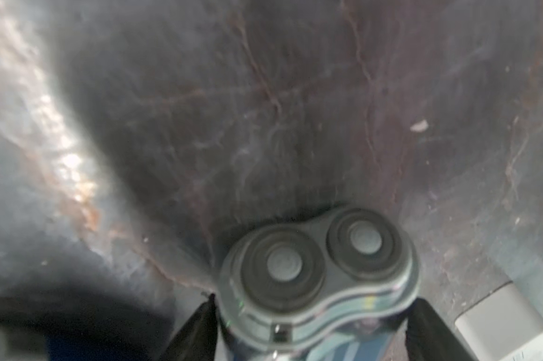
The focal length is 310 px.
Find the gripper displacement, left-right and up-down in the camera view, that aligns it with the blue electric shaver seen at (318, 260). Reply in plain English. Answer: Go 0 inches right and 1 inch up.
